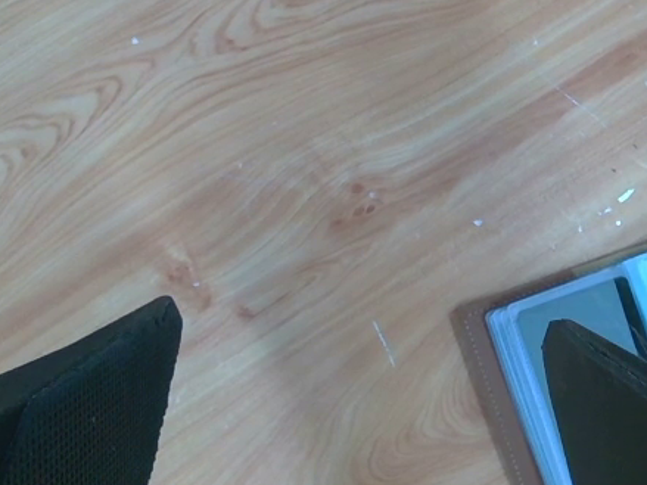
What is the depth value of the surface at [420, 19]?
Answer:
0.299 metres
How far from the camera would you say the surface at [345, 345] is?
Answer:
0.298 metres
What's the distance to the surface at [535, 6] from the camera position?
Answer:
0.294 metres
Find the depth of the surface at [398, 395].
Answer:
0.295 metres
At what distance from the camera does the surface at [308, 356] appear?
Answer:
0.299 metres
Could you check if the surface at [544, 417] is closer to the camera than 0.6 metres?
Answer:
yes
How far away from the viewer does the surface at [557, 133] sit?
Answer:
0.292 metres
